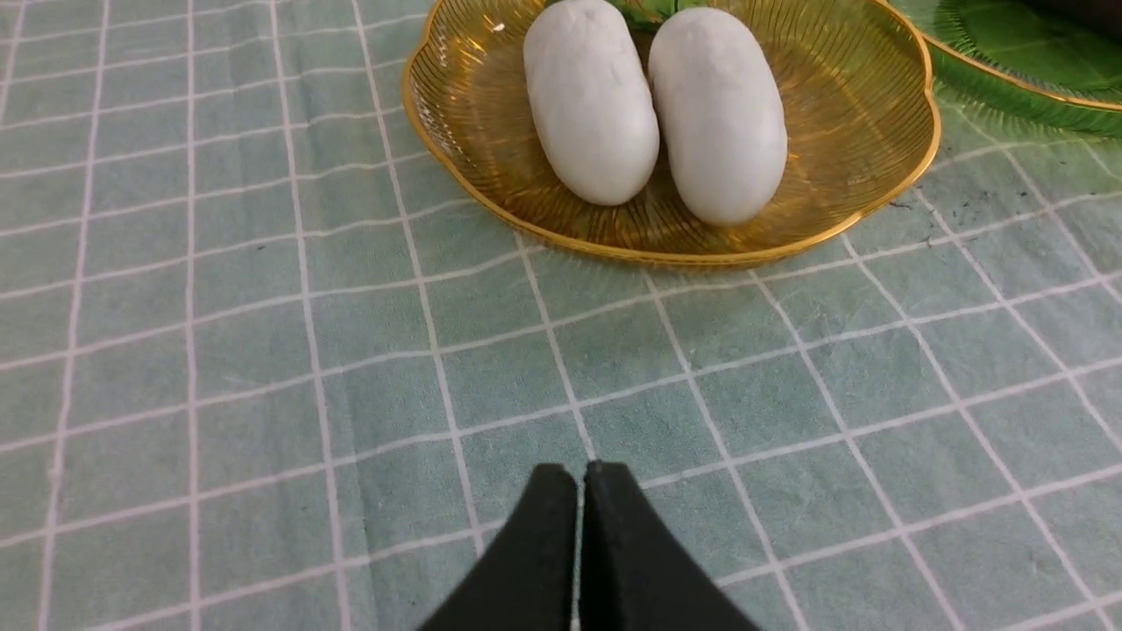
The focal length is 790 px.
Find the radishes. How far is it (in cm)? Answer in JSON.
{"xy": [594, 105], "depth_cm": 33.4}
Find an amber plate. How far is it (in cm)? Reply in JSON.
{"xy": [877, 149], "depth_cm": 37.3}
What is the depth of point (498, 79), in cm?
41.4
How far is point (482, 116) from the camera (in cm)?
39.8
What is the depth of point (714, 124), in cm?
32.7
